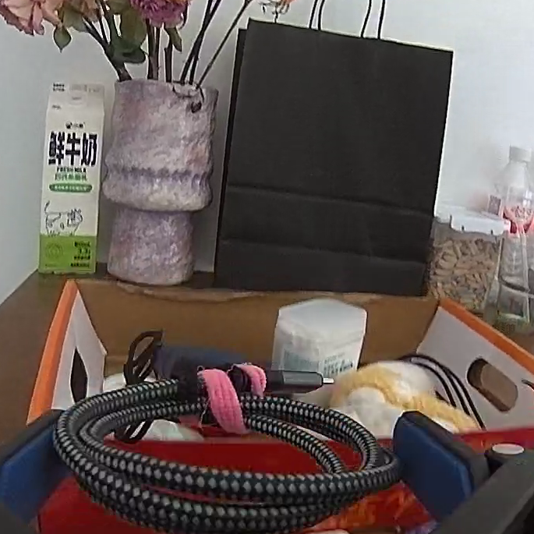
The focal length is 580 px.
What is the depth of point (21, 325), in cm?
53.9
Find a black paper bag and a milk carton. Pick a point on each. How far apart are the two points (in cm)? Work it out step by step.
Black paper bag: pixel (338, 122), depth ≈ 66.7 cm
Milk carton: pixel (74, 114), depth ≈ 66.6 cm
Offset in the image plane ≈ 31.7 cm
Depth offset = 66.7 − 66.6 = 0.1 cm
Total distance = √(offset in the image plane² + depth offset²) = √(31.7² + 0.1²) = 31.7 cm
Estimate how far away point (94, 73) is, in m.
0.742
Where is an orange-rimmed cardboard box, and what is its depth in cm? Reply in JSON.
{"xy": [507, 368], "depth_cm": 41.0}
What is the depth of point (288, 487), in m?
0.109
